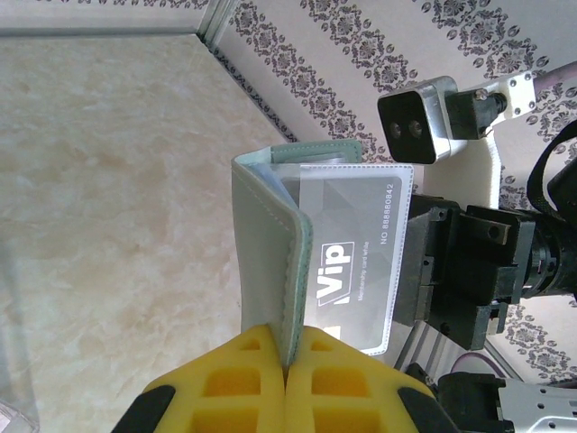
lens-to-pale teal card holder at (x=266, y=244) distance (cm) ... 9
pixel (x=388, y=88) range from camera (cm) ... 63
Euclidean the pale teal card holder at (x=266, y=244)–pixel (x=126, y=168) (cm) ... 44
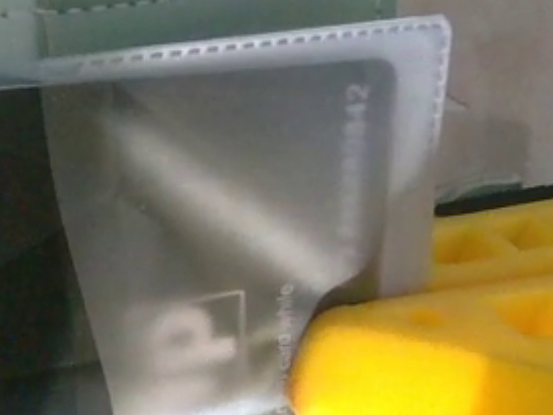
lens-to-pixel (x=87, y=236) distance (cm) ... 9
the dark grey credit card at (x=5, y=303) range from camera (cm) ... 8
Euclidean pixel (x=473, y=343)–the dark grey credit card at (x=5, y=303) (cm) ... 5
